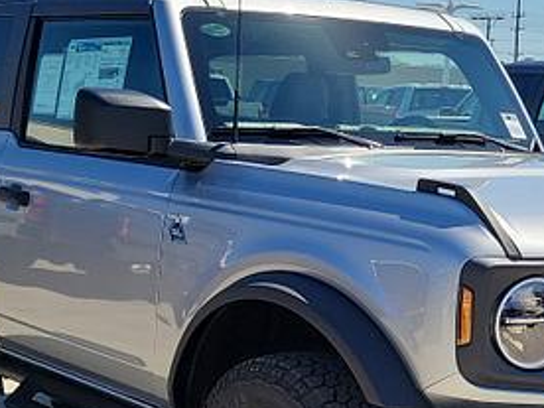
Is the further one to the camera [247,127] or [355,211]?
[247,127]

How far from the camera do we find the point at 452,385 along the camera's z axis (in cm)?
343

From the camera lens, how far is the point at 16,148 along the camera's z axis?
535 cm

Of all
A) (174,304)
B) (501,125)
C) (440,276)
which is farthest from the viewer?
(501,125)

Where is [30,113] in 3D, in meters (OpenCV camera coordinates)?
(-0.92, -0.34, 5.38)

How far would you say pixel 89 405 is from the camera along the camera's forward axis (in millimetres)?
4917

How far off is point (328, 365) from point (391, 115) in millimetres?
1327

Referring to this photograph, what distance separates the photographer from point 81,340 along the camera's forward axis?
16.0 feet

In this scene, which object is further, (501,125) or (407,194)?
(501,125)

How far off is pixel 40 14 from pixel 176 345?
68.4 inches

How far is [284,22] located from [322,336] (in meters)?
1.40

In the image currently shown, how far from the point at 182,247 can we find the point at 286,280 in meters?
0.56

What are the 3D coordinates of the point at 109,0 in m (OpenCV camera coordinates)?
(-0.58, -0.72, 5.05)

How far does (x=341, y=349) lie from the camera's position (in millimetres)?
3587

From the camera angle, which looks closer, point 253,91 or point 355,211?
point 355,211

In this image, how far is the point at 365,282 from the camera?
3.65 meters

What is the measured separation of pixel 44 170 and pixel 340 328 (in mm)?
1834

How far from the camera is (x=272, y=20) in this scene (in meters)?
4.85

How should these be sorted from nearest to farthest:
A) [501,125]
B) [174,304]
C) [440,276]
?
[440,276] → [174,304] → [501,125]

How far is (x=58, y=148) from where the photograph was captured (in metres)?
5.13

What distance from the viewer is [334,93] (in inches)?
188

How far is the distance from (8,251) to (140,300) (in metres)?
0.96

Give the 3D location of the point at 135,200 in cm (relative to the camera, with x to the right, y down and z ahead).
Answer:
(-45, -1, 457)
